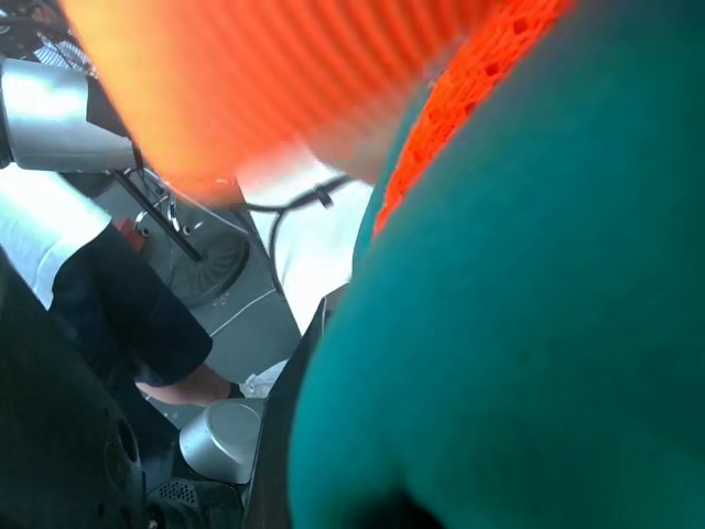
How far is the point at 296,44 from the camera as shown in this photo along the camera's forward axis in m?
0.07

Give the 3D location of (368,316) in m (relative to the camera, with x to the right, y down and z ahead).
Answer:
(0.003, 0.008, 0.067)

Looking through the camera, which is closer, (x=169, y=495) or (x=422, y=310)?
(x=422, y=310)

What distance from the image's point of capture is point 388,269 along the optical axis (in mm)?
65

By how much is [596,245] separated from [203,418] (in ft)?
1.43

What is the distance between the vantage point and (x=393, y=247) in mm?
65

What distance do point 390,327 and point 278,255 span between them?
0.985ft

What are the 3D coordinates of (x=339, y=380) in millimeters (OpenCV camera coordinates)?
(-1, 18, 67)

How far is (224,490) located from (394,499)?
0.36m

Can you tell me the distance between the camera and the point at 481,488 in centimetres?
5.6

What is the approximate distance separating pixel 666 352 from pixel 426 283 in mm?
29

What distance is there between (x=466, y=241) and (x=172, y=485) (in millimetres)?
376

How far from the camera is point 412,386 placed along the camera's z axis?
61mm

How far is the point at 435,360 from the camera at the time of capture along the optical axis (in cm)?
6.1

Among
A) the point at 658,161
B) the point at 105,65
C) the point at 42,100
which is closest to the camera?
the point at 658,161

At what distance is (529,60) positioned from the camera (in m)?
0.06

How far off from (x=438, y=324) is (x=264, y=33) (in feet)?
0.16

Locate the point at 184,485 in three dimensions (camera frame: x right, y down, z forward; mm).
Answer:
(-132, 181, 351)

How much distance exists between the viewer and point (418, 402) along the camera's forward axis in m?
0.06

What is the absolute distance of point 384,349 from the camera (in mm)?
64

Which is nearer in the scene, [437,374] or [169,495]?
[437,374]

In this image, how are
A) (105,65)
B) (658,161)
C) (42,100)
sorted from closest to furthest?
(658,161), (105,65), (42,100)
